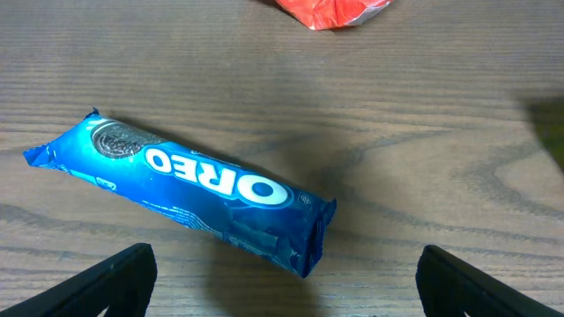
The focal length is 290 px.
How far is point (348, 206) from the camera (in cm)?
19.8
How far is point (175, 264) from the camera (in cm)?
18.6
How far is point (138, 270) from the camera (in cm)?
8.7
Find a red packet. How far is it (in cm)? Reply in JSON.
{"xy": [323, 14], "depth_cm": 23.8}
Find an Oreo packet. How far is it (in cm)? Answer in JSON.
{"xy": [269, 217], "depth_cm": 15.8}
